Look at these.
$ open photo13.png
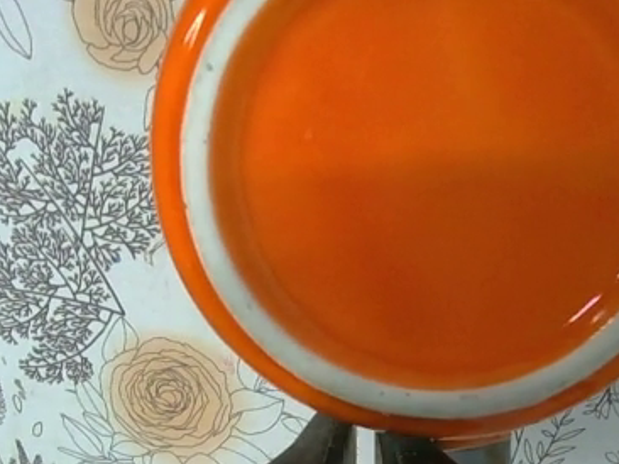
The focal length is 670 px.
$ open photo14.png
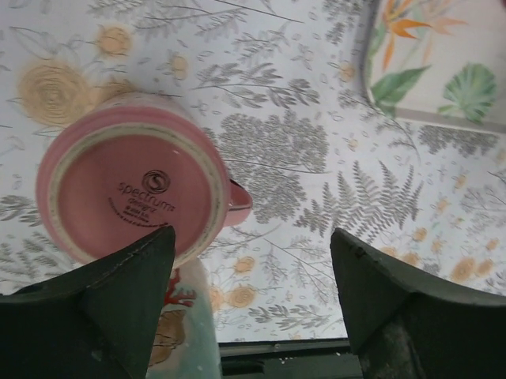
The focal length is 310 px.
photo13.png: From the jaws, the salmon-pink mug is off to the right as seen in the photo.
